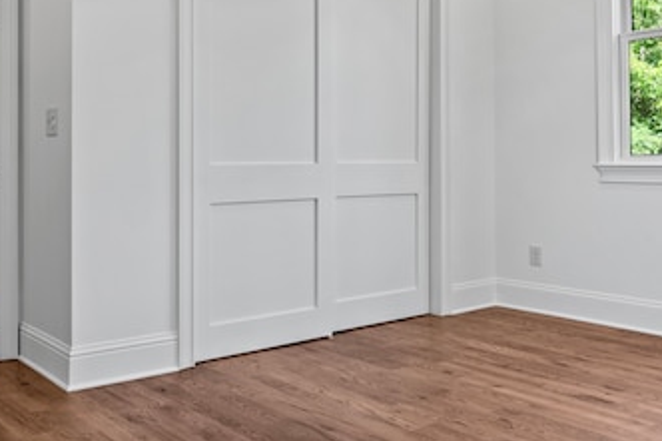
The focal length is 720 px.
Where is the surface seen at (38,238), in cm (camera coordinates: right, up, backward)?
(-132, -8, -317)

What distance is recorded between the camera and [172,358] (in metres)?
3.26

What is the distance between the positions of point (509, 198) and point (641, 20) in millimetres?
1309

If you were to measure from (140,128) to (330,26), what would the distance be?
1.31m

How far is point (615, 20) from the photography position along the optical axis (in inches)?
170

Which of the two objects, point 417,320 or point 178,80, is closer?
point 178,80

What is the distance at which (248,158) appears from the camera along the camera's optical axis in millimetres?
3561

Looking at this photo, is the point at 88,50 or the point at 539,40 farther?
the point at 539,40

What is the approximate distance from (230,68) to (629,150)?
2.41 metres

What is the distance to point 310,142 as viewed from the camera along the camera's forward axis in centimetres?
384

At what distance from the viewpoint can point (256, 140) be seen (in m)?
3.59

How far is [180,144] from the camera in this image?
3.22 m

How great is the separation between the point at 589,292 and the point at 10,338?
10.6 ft

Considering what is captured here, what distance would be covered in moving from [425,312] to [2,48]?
2891 mm

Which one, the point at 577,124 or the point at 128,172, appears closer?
the point at 128,172

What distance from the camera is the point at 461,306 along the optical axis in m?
4.73

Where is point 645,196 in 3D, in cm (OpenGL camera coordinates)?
(174, 14, -425)

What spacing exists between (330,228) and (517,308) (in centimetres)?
157

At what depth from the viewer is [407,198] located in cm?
448

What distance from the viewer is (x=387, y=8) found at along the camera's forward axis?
428 centimetres

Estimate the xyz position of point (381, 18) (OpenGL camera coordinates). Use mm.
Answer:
(292, 1188, -4245)
